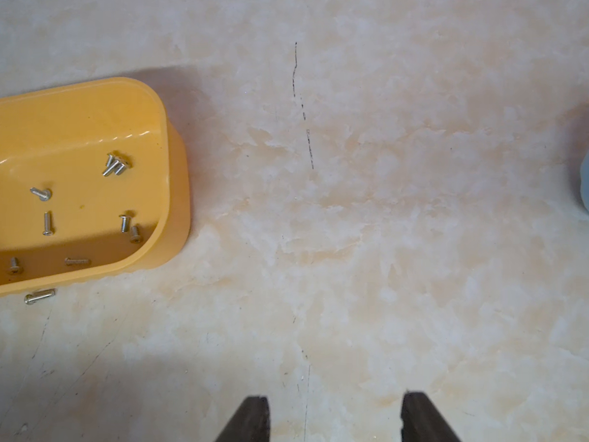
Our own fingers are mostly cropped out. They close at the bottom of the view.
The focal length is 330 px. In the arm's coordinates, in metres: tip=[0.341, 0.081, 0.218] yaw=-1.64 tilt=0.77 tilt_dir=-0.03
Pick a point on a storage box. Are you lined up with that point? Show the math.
Storage box: pixel (176, 190)
Spot straight below the gripper: (341, 370)
Error right in the image ≈ -0.141 m
Error up in the image ≈ 0.139 m
Image right, in the arm's axes = (cos(yaw), sin(yaw)) = (cos(-1.64), sin(-1.64)) = (-0.069, -0.998)
Image up, in the arm's axes = (-sin(yaw), cos(yaw)) = (0.998, -0.069)
Move = error right * image right + error up * image up = -0.141 * (-0.069, -0.998) + 0.139 * (0.998, -0.069) = (0.148, 0.131) m
Target = tip + move = (0.341, 0.081) + (0.148, 0.131) = (0.489, 0.212) m
Length of the move = sqrt(0.148^2 + 0.131^2) = 0.198 m
Lined up (within 0.02 m)? 0.198 >= 0.02, so no
